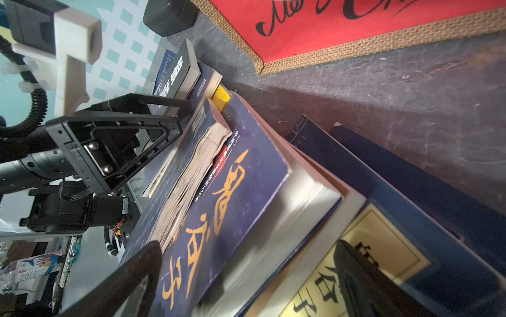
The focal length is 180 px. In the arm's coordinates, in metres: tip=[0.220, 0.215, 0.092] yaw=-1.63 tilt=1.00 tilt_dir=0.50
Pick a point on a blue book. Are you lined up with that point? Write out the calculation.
Blue book: at (456, 283)
Where the gripper would land if it went straight down: (250, 255)
Gap right in the image ≈ 0.078 m
Gap up in the image ≈ -0.004 m
Image right, in the arm's axes = (cos(yaw), sin(yaw)) = (cos(-1.63), sin(-1.63)) = (-0.059, -0.998)
Image up, in the arm's axes = (-sin(yaw), cos(yaw)) = (0.998, -0.059)
Move = gap right × image right + gap up × image up = 0.078 × (-0.059, -0.998) + (-0.004) × (0.998, -0.059) = (-0.009, -0.078) m
Goal = tip + move = (0.220, 0.215) + (-0.009, -0.078) = (0.211, 0.137) m
Length of the move = √((-0.009)² + (-0.078)²) = 0.079 m
Lined up (within 0.02 m)? 0.079 ≥ 0.02, so no
